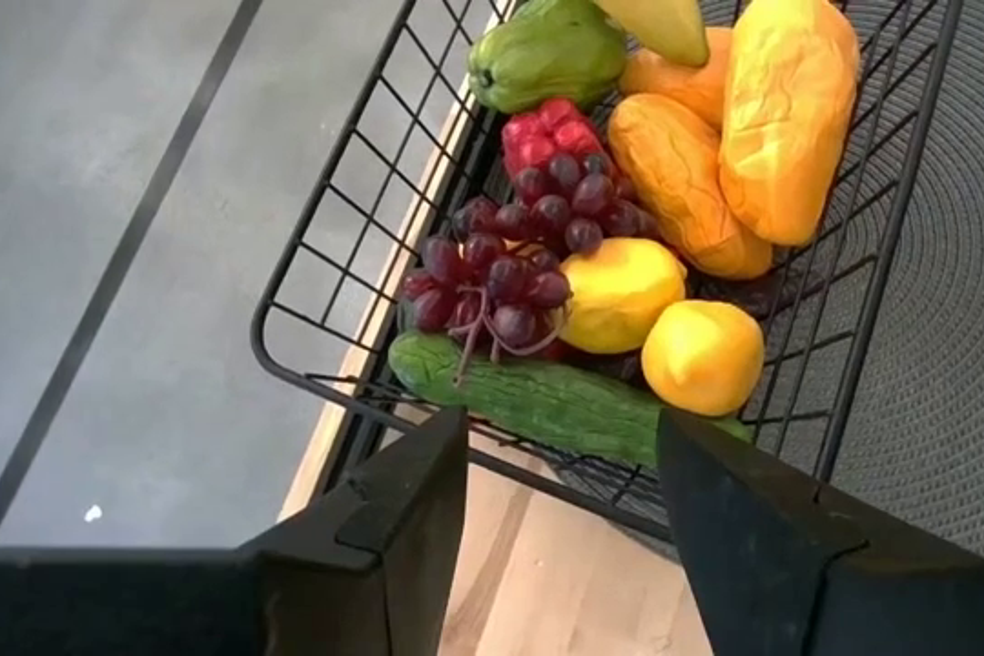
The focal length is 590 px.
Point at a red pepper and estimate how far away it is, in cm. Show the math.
Position in the image: (549, 130)
Endpoints: (503, 144), (588, 124)
Size in the image = √((588 − 503)² + (144 − 124)²) = 87 px
True size ≈ 4.7 cm
Depth = focal length × true size / size in the image = 590 × 4.7 / 87 = 31.9 cm
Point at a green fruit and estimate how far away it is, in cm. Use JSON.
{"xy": [549, 55], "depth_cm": 30.5}
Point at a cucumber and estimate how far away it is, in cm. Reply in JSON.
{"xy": [571, 409], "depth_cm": 26.7}
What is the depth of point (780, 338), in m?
0.310
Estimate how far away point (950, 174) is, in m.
0.315
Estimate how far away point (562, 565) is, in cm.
31.1
